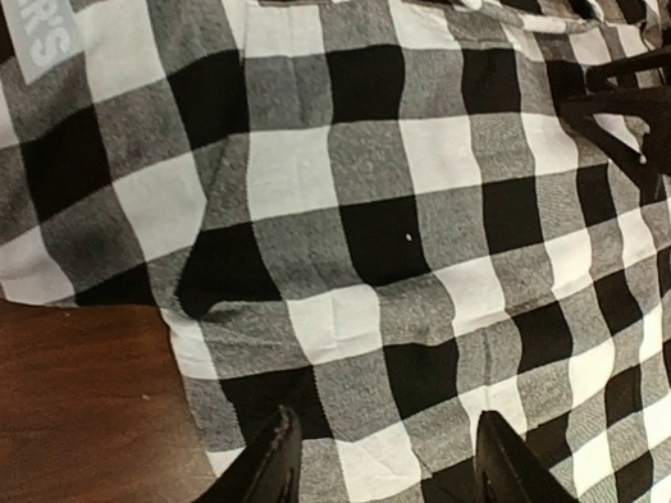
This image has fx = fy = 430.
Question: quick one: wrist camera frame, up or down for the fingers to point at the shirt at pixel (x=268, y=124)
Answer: To be aimed dead at the shirt at pixel (x=268, y=124), I should move in my camera view up.

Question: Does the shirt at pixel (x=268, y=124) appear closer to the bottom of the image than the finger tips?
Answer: No.

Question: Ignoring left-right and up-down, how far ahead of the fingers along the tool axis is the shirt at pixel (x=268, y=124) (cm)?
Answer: The approach-axis offset between the TCP and the shirt at pixel (x=268, y=124) is 11 cm.

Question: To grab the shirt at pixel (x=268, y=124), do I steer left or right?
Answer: Compared with the jaws, the shirt at pixel (x=268, y=124) is off to the left.

